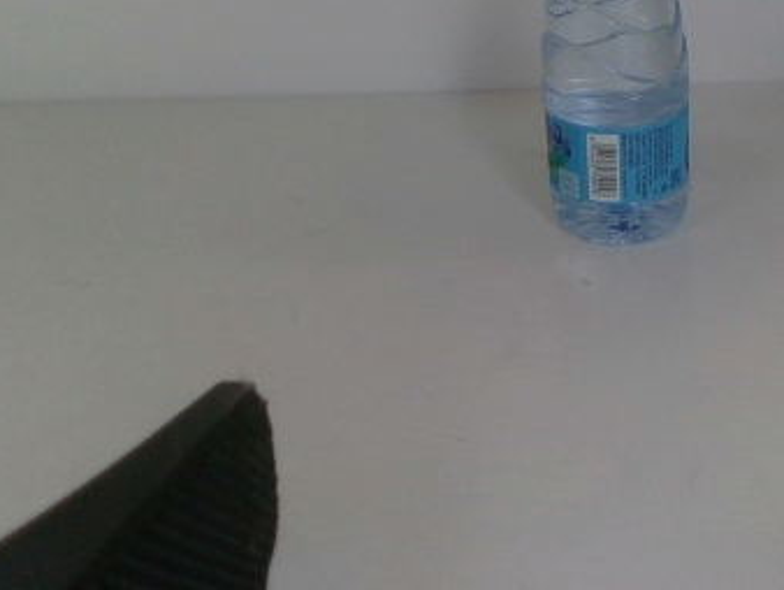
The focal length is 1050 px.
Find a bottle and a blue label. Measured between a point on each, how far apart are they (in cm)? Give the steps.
Bottle: pixel (615, 82), depth ≈ 45.4 cm
Blue label: pixel (611, 163), depth ≈ 46.6 cm
Gap in the image plane ≈ 3.5 cm
Depth gap = 46.6 − 45.4 = 1.2 cm
Straight-line distance = √(gap in the image plane² + depth gap²) = √(3.5² + 1.2²) = 3.7 cm
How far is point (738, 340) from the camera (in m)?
0.421
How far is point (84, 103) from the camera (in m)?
0.675
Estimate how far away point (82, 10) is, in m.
0.654
